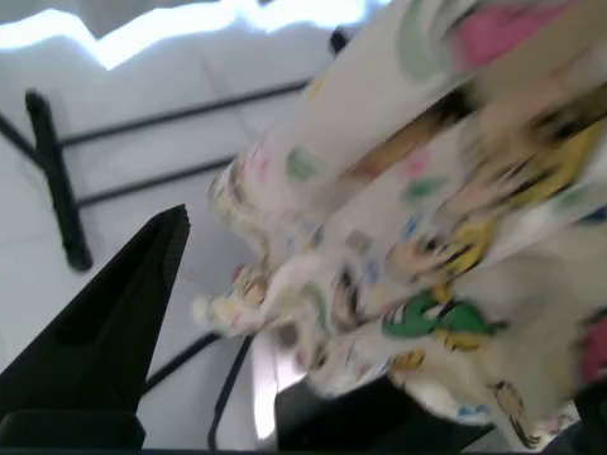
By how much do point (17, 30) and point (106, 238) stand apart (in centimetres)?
51.8

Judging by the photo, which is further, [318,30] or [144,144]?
[318,30]

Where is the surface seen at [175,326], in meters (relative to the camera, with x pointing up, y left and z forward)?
(-0.201, 0.259, 0.835)

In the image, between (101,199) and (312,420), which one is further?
(101,199)

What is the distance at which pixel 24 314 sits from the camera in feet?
2.598

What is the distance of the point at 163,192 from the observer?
906 mm

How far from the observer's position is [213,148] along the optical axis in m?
0.958

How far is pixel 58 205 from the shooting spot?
82.3cm

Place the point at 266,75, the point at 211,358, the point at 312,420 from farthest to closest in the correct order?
the point at 266,75 → the point at 211,358 → the point at 312,420

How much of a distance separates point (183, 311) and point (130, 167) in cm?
33.9

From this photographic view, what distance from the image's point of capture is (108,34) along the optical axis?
37.75 inches

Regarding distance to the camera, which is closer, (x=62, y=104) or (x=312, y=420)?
(x=312, y=420)

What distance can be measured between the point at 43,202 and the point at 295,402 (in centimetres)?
65.9

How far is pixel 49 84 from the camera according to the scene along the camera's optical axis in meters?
0.927

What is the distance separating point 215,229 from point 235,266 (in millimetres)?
93

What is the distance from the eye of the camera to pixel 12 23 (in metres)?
0.914

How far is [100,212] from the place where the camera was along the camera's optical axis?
2.855 ft

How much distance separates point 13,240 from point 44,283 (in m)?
0.109

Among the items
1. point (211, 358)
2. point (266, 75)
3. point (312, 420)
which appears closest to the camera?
point (312, 420)

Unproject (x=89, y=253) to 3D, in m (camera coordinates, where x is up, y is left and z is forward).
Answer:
(-0.053, 0.432, 0.837)

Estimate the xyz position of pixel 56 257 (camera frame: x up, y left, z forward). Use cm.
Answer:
(-6.0, 49.4, 82.9)

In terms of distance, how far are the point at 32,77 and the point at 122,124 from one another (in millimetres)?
220

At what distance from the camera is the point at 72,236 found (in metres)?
0.816
